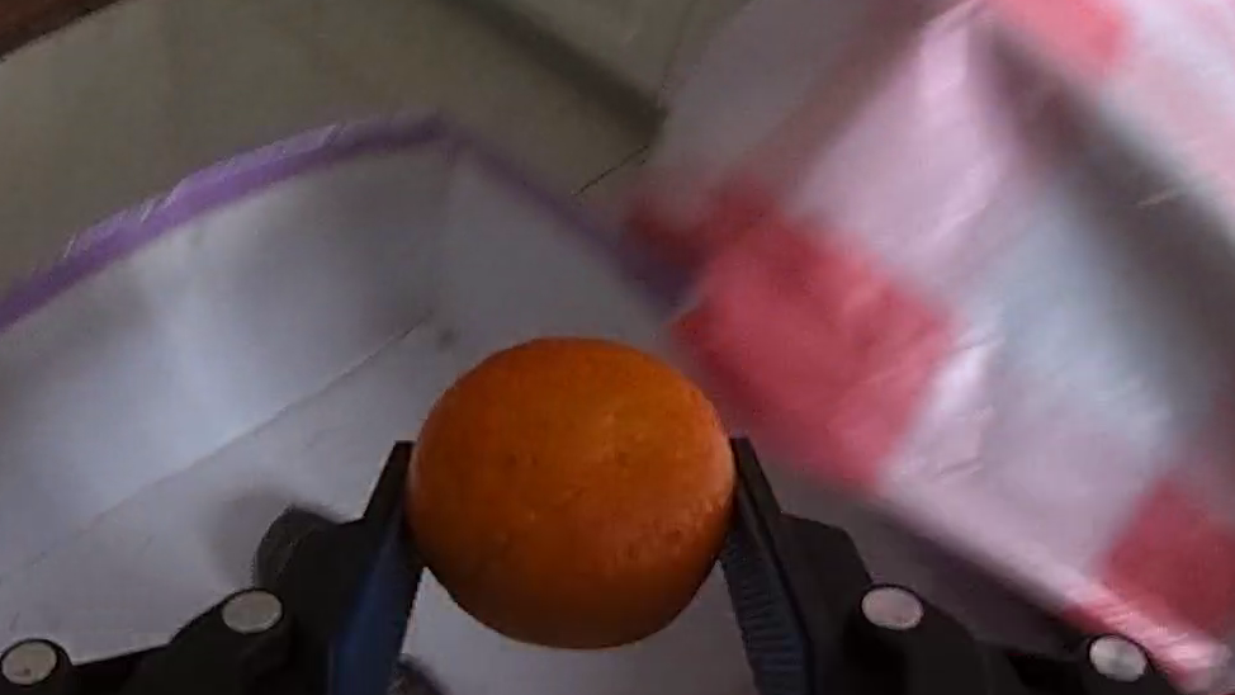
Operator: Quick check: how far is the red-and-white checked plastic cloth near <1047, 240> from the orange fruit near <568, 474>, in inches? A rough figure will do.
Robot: approx 4 inches
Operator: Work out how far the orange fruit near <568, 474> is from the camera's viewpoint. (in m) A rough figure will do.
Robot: Roughly 0.09 meters from the viewpoint.
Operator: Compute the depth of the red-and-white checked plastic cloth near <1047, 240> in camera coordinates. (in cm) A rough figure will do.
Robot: Approximately 12 centimeters.
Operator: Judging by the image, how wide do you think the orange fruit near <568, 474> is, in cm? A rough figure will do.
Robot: Maybe 4 centimeters.
